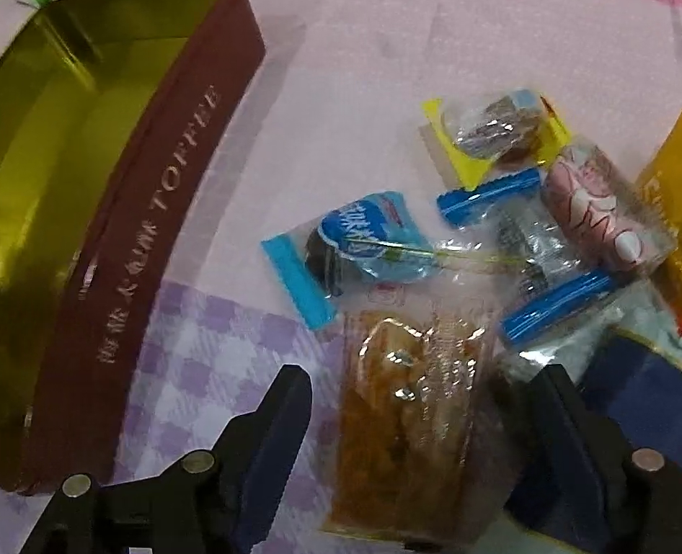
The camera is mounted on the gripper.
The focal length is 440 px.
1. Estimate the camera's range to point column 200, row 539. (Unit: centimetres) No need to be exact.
6
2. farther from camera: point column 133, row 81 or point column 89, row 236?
point column 133, row 81
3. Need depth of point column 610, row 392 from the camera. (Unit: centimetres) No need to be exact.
10
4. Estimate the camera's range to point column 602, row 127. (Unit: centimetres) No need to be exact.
17
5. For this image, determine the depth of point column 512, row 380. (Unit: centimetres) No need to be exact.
13
